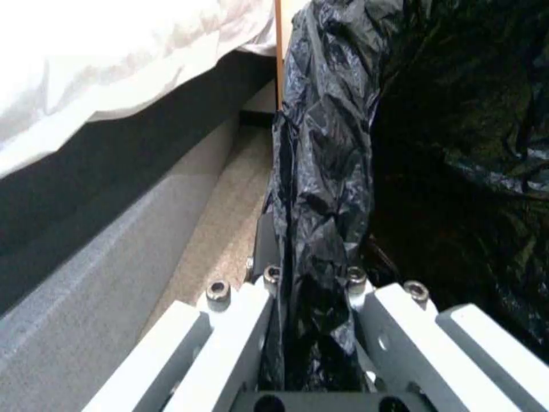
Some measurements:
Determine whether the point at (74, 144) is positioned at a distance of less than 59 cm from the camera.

Yes

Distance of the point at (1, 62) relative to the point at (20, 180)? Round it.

10 cm

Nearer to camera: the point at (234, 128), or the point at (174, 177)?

The point at (174, 177)

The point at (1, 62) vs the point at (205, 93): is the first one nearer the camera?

Yes

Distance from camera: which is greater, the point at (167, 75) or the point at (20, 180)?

The point at (167, 75)

